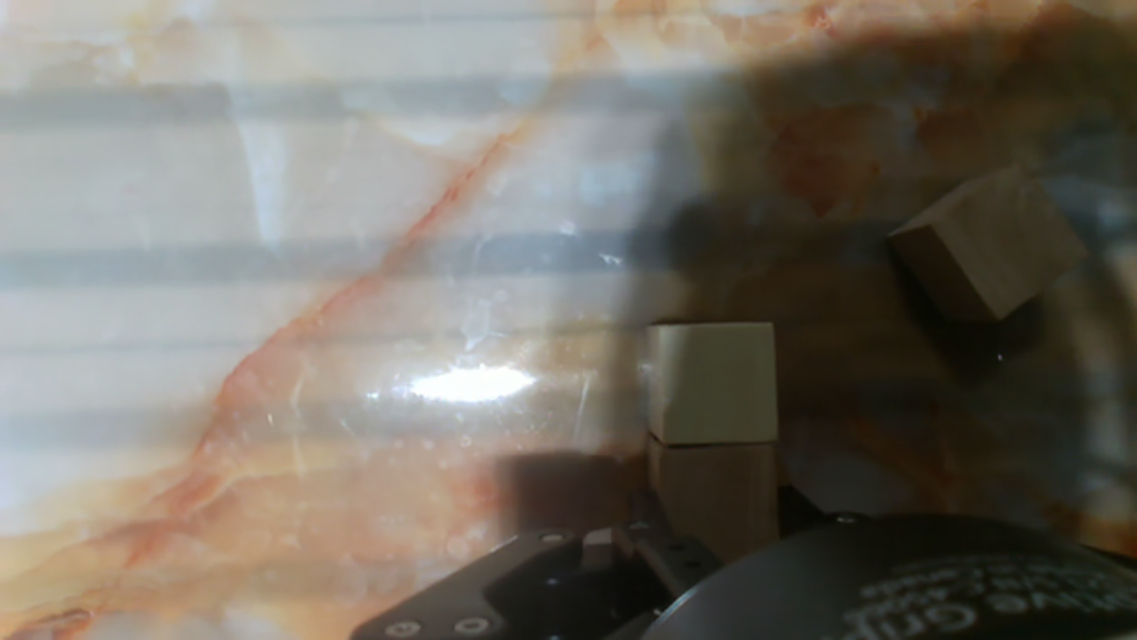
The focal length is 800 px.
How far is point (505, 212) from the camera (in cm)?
23.0
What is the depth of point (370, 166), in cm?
22.9
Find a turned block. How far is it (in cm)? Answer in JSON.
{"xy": [713, 480], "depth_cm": 19.6}
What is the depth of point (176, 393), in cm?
22.8
